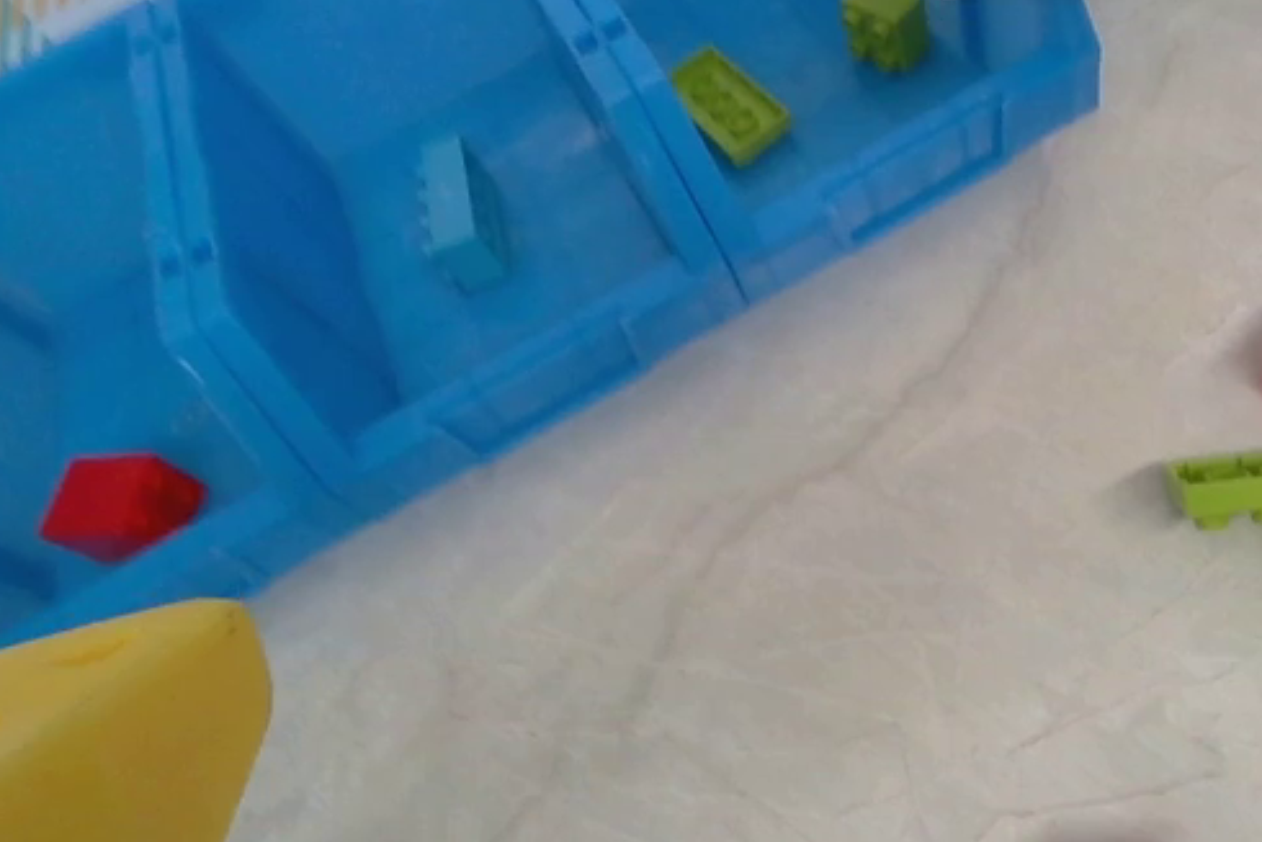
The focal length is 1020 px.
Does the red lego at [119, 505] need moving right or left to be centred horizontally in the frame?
right
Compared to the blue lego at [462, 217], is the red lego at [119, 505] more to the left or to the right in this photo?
left
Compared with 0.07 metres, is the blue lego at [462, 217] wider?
no
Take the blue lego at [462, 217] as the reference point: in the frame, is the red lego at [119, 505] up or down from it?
down
